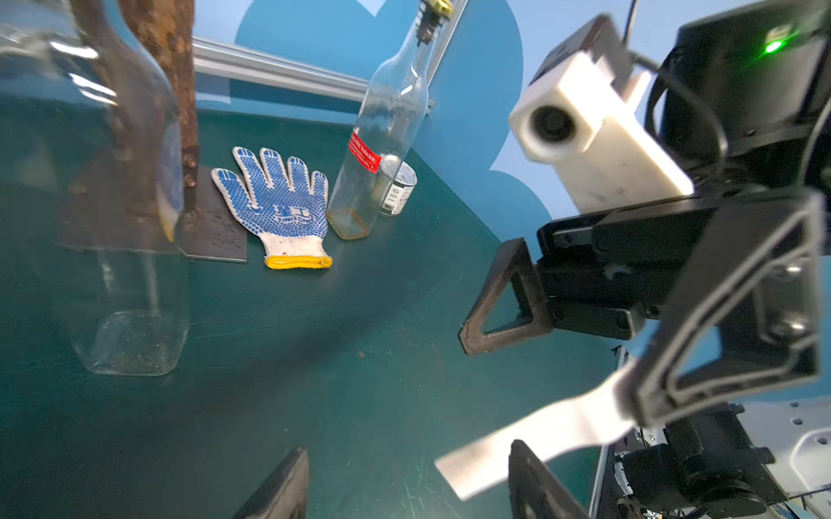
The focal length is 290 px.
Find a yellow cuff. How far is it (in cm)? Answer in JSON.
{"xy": [275, 262], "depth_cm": 30.9}
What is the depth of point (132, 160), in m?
0.116
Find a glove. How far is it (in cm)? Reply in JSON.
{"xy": [281, 206], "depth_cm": 36.2}
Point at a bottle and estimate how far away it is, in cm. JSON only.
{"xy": [394, 107], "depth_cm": 29.3}
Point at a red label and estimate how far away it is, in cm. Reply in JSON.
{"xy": [368, 157], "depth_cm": 32.3}
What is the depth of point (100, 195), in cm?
11.8
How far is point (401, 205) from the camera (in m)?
0.481
